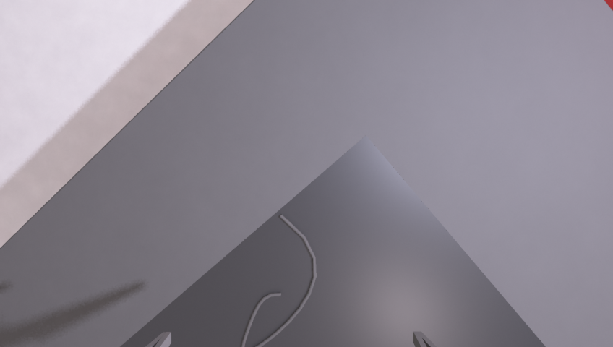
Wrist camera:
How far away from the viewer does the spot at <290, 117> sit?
16.1 in.
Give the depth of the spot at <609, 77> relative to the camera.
15.8 in.
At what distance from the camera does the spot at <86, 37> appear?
42.7 in.
